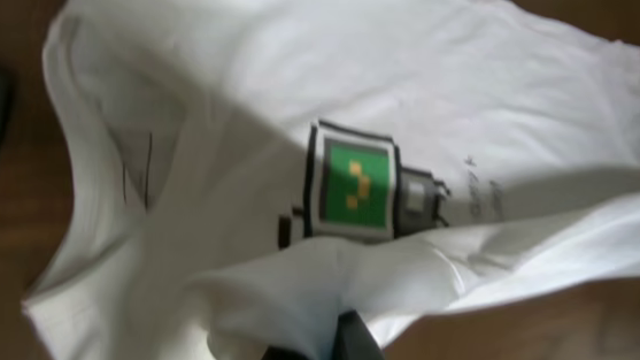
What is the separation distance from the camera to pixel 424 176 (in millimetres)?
326

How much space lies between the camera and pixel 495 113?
377 mm

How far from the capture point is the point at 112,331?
19.9 centimetres

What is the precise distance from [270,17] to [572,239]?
1.009 ft

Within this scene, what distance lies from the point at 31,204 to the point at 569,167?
48.0 centimetres

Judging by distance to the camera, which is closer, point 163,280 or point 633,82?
point 163,280

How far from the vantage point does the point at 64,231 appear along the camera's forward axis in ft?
0.721

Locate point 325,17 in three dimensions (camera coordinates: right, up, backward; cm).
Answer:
(0.5, 14.0, -32.3)

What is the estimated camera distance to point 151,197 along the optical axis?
0.242 meters

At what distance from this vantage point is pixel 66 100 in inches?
9.24

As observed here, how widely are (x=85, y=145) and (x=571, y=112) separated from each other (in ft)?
1.576

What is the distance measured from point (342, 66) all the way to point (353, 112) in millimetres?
42

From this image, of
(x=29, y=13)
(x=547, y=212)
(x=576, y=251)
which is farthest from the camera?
(x=547, y=212)

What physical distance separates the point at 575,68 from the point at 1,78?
0.550 meters

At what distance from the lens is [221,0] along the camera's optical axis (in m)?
0.289

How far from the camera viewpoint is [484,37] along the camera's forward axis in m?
0.394

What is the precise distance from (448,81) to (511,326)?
23.4cm

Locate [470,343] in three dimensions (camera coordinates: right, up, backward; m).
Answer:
(0.127, -0.137, -0.310)

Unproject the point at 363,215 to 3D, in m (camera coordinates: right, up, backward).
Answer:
(0.035, -0.028, -0.296)

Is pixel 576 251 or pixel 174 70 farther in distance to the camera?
pixel 576 251

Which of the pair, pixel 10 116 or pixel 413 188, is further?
pixel 413 188

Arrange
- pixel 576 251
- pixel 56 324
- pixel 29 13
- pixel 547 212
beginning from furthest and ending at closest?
pixel 547 212, pixel 576 251, pixel 29 13, pixel 56 324

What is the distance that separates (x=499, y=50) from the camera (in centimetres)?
39.9
